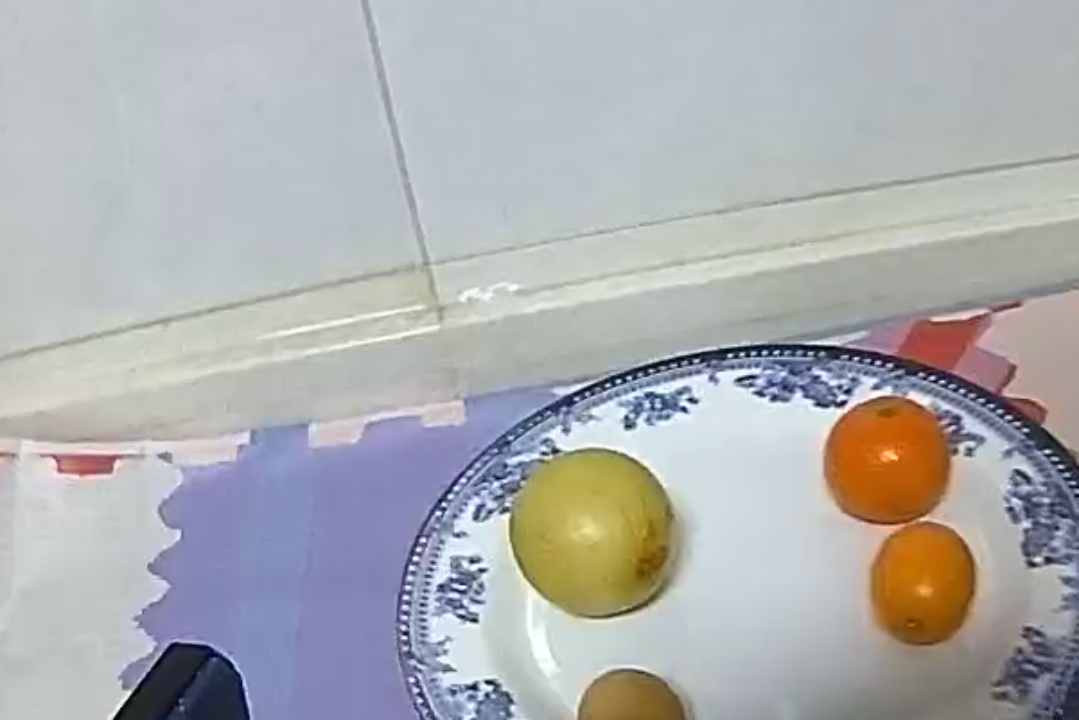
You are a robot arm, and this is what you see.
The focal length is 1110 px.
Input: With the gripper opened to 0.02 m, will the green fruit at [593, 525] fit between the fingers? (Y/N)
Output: N.
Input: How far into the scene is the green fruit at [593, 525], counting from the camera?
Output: Maybe 0.308 m.
